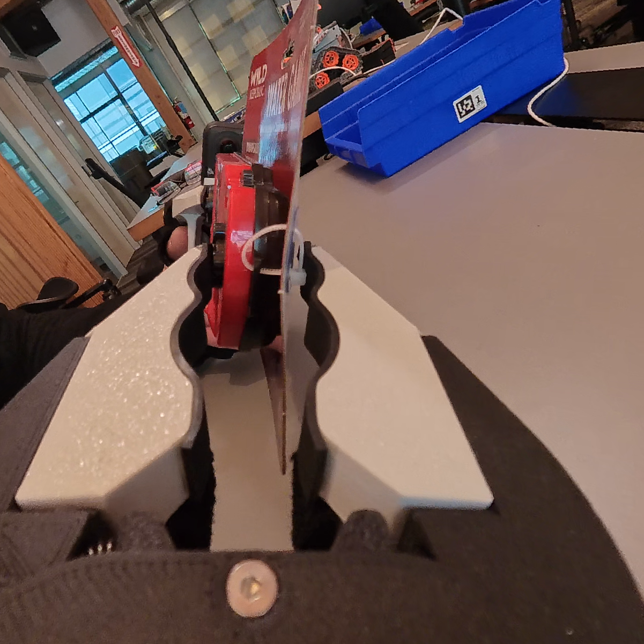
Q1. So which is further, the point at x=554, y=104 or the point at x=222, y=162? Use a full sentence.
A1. For the point at x=554, y=104 versus the point at x=222, y=162, the deeper object is the point at x=554, y=104.

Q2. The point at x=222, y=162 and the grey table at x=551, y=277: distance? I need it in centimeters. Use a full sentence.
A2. The distance separating the point at x=222, y=162 and the grey table at x=551, y=277 is roughly 24.8 centimetres.

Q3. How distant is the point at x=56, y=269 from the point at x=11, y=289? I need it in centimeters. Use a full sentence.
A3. The distance of the point at x=11, y=289 from the point at x=56, y=269 is about 8.4 centimetres.

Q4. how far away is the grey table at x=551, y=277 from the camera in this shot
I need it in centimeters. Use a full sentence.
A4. The picture puts the grey table at x=551, y=277 at a depth of 31.6 centimetres.

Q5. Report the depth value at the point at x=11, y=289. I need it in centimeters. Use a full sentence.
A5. The point at x=11, y=289 is at a depth of 70.8 centimetres.

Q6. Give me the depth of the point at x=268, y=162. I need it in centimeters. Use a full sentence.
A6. The estimated depth of the point at x=268, y=162 from the camera is 16.2 centimetres.

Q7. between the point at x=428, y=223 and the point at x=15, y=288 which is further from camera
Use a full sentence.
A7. Given the point at x=428, y=223 and the point at x=15, y=288, the farther one from the lens is the point at x=15, y=288.

